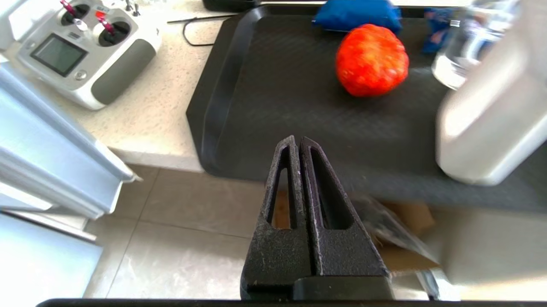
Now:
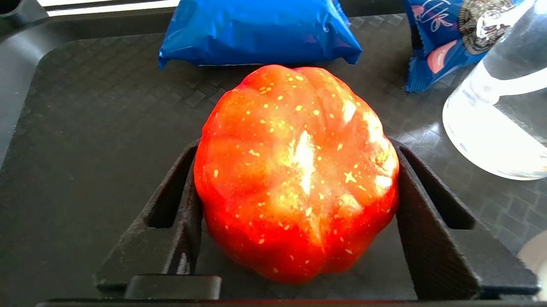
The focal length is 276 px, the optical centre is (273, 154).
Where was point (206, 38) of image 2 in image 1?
[333, 17]
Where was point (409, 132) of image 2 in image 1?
[416, 68]
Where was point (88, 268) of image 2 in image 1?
[276, 89]
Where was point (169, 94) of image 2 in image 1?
[310, 40]
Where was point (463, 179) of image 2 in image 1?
[434, 87]
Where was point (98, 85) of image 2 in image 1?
[281, 33]
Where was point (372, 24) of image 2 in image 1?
[415, 22]
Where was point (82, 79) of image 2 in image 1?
[274, 30]
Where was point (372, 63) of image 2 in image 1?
[408, 39]
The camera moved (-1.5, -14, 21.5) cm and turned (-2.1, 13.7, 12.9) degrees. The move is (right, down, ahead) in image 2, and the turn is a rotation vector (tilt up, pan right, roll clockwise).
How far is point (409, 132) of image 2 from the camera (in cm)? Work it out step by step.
Same point in image 1: (416, 68)
Lens distortion: small
Corrected for the turn = (416, 68) rotated by (2.1, -13.7, -12.9) degrees = (320, 43)
Shift in x = 320 - 409 = -89 px
Pixels from centre = 320 - 273 = 47 px
Depth = (focal length × move right - pixels from centre × move ahead) / shift = (276 × (-1.5) - 47 × 21.5) / (-89) = (-414 - 1010.5) / (-89) = -1424.5 / (-89) = 16.0 cm
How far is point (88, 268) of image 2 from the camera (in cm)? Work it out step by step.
Same point in image 1: (276, 89)
Lens distortion: small
Corrected for the turn = (276, 89) rotated by (2.1, -13.7, -12.9) degrees = (193, 85)
Shift in y = 85 - 268 = -183 px
Pixels from centre = 85 - 154 = -69 px
Depth = (focal length × move down - pixels from centre × move ahead) / shift = (276 × (-14) - (-69) × 21.5) / (-183) = (-3864 - (-1483.5)) / (-183) = -2380.5 / (-183) = 13.0 cm
